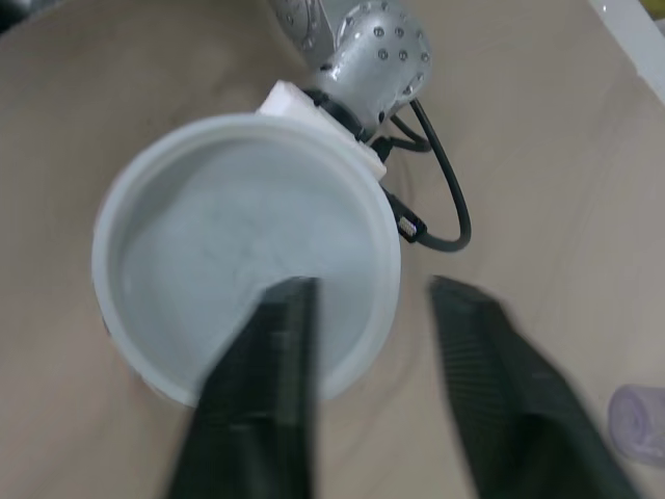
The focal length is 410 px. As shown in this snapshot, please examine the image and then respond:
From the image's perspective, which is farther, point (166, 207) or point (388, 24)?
point (388, 24)

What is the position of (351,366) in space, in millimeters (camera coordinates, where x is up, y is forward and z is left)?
(-27, 96, -4)

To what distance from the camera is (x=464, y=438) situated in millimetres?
77

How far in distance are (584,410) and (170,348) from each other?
0.081 metres

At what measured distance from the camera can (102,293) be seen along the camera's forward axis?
3.37 inches

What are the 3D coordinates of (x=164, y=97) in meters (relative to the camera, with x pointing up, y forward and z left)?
(0.090, 0.235, 0.099)

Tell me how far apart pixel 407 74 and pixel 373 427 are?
0.655 feet

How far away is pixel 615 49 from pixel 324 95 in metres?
0.465

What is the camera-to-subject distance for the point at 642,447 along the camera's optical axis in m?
0.329

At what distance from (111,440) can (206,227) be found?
0.156 metres

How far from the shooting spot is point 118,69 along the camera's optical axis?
227mm

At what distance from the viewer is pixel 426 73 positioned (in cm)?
22.3

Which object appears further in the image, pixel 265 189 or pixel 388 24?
pixel 388 24

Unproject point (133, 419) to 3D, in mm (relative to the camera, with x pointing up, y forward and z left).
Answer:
(-83, 200, 99)

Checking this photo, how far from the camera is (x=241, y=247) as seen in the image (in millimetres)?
102

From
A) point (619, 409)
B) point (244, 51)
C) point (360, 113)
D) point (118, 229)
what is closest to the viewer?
point (118, 229)

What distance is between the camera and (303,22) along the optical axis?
0.222m

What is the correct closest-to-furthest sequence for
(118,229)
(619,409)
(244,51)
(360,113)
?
1. (118,229)
2. (360,113)
3. (244,51)
4. (619,409)

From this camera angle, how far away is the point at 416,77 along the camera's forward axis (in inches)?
8.57

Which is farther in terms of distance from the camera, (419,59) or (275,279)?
(419,59)

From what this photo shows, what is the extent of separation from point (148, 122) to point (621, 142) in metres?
0.478

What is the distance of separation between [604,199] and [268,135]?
0.429 metres

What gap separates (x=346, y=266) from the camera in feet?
0.332
